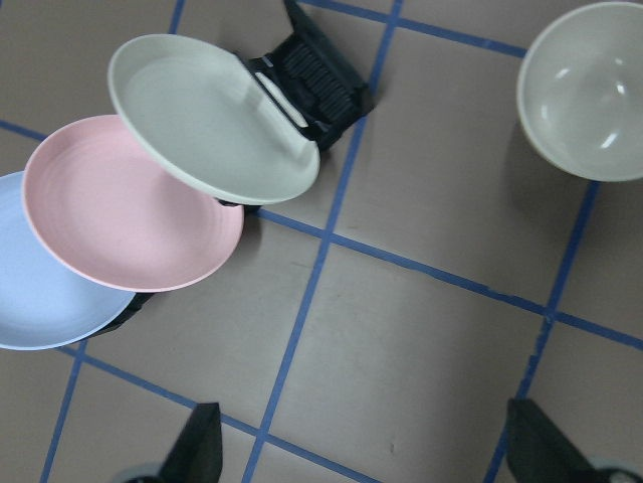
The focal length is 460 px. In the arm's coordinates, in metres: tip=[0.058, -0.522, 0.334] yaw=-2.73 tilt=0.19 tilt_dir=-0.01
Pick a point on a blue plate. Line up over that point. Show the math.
Blue plate: at (52, 307)
Spot straight below the gripper: (391, 287)
Error right in the image ≈ -0.349 m
Error up in the image ≈ -0.017 m
Image right, in the arm's axes = (cos(yaw), sin(yaw)) = (cos(-2.73), sin(-2.73)) = (-0.916, -0.400)
Image up, in the arm's axes = (-sin(yaw), cos(yaw)) = (0.400, -0.916)
Move = error right * image right + error up * image up = -0.349 * (-0.916, -0.400) + (-0.017) * (0.400, -0.916) = (0.313, 0.155) m
Target = tip + move = (0.058, -0.522) + (0.313, 0.155) = (0.371, -0.367) m
Length of the move = sqrt(0.313^2 + 0.155^2) = 0.349 m
Already lined up (within 0.02 m)? 0.349 >= 0.02, so no
